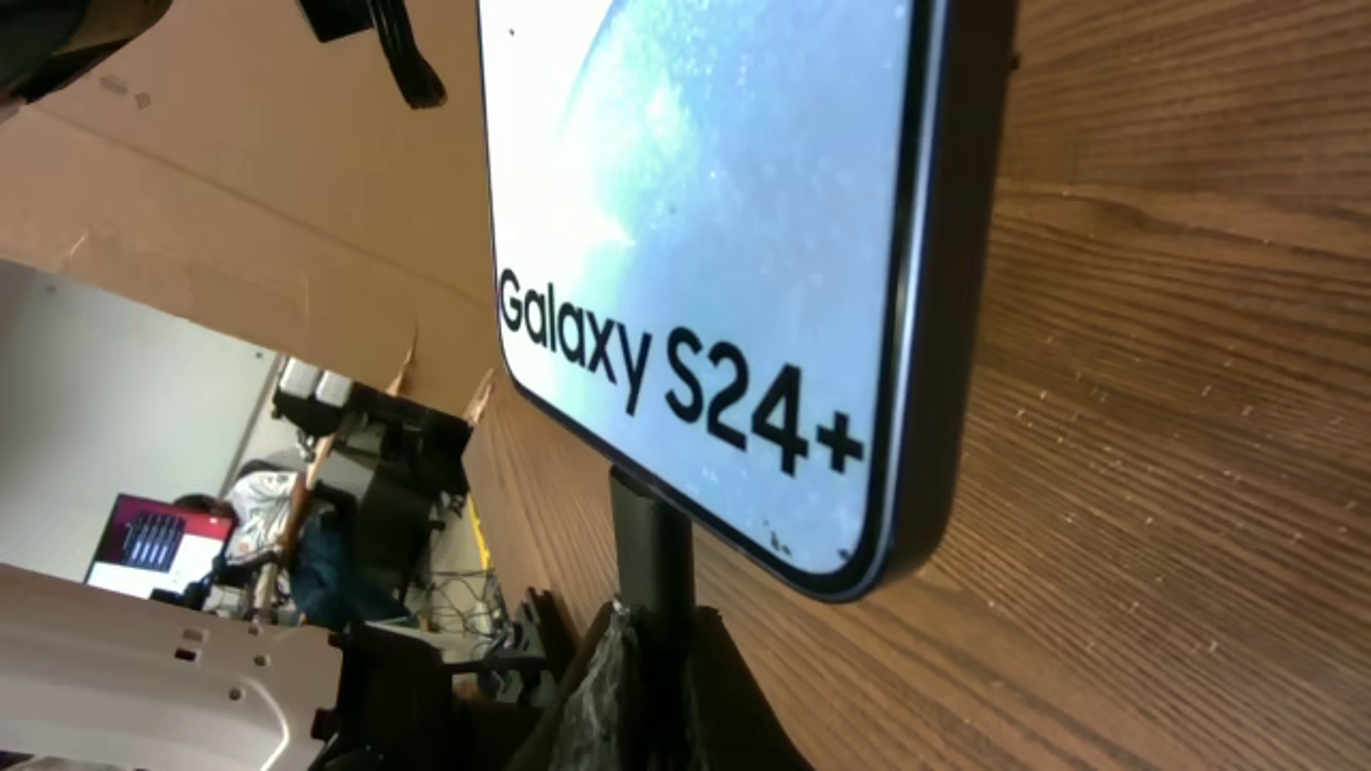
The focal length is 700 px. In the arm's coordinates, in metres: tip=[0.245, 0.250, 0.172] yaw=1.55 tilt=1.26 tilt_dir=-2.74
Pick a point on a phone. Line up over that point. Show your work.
Phone: at (740, 146)
Spot straight below the gripper: (1210, 760)
Offset right in the image ≈ 0.052 m, ignoring height (the point only appears left of the landing spot because of the viewpoint)
Offset up in the image ≈ 0.023 m
Image right, in the arm's axes = (cos(yaw), sin(yaw)) = (cos(1.55), sin(1.55)) = (0.021, 1.000)
Image up, in the arm's axes = (-sin(yaw), cos(yaw)) = (-1.000, 0.021)
Move = offset right × image right + offset up × image up = 0.052 × (0.021, 1.000) + 0.023 × (-1.000, 0.021) = (-0.022, 0.052) m
Goal = tip + move = (0.245, 0.250) + (-0.022, 0.052) = (0.223, 0.302) m
Distance to move = √((-0.022)² + 0.052²) = 0.056 m
Lined up before moving (within 0.02 m)? 0.056 ≥ 0.02, so no
